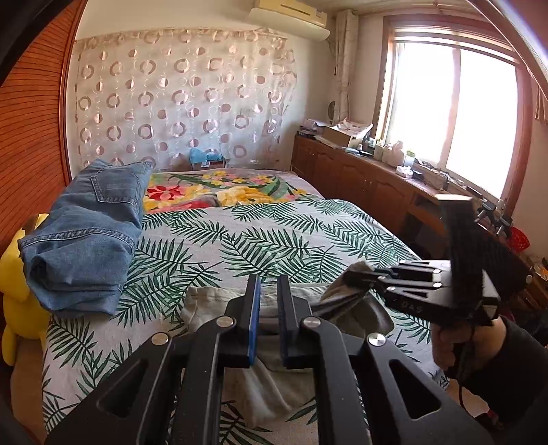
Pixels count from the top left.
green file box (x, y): not in view
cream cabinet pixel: not in this picture
the low wooden cabinet near (x=360, y=175) distance from viewpoint (centimeters): 163
